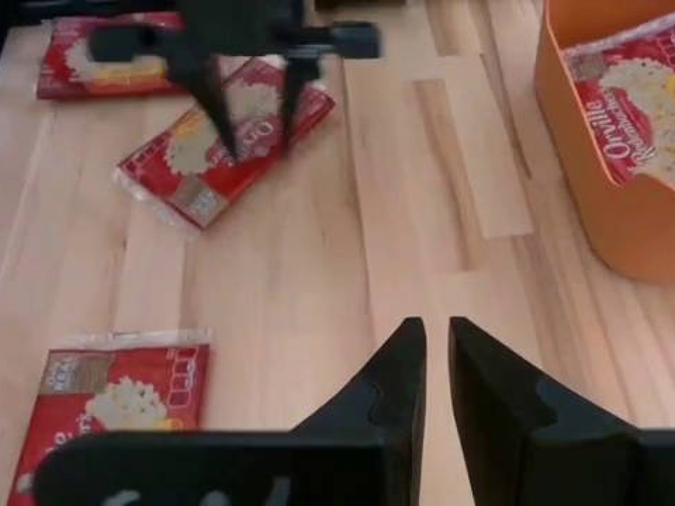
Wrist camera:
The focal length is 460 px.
Would a gripper nudging the orange basket at (664, 239) straight to the image's closest side edge push it left or right? Answer in JSON.
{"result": "right"}

Which way should the camera pan to bring the red popcorn bag at (121, 384) to the middle of the frame: left or right? Answer in JSON.
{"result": "left"}

Suppose the photo fades out column by column, beginning on the right. Is the red popcorn bag at (121, 384) gone before the middle of the picture? Answer in JSON.
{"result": "no"}

